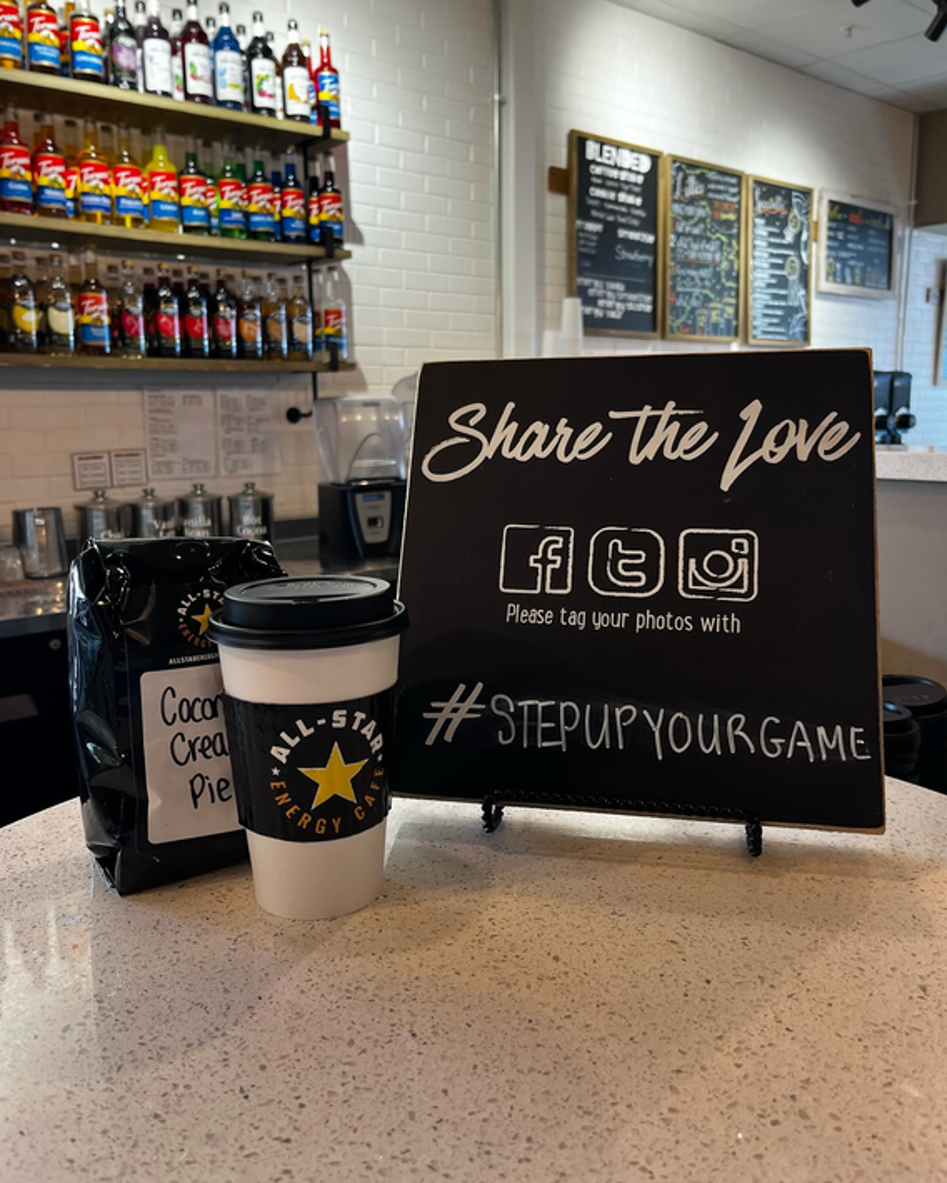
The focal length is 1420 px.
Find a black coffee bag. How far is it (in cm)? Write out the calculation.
Pixel: (155, 705)
Edges: (152, 885), (159, 539)
Span in the image = √((159 - 152)² + (885 - 539)²) = 346 px
True span ≈ 18.6 cm
Distance from the camera = focal length · true span / span in the image = 1420 · 18.6 / 346 = 76.3 cm
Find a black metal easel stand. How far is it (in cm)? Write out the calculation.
Pixel: (626, 807)
Edges: (486, 800), (762, 827)
Span in the image = √((762 - 486)² + (827 - 800)²) = 277 px
True span ≈ 16.3 cm
Distance from the camera = focal length · true span / span in the image = 1420 · 16.3 / 277 = 83.6 cm
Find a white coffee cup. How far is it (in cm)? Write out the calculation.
Pixel: (312, 733)
Edges: (305, 580), (315, 917)
Span in the image = √((315 - 305)² + (917 - 580)²) = 337 px
True span ≈ 16.9 cm
Distance from the camera = focal length · true span / span in the image = 1420 · 16.9 / 337 = 71.2 cm
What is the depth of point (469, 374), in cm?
89.4
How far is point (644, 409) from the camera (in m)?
0.859
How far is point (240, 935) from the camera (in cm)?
72.4
